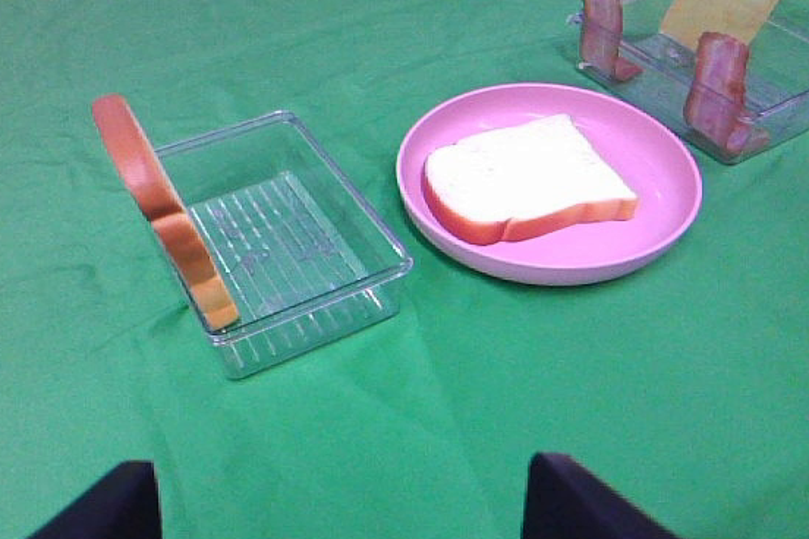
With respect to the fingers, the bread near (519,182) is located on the right.
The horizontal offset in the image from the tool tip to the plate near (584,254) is 173 millimetres to the right.
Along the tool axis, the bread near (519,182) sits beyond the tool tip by 415 millimetres.
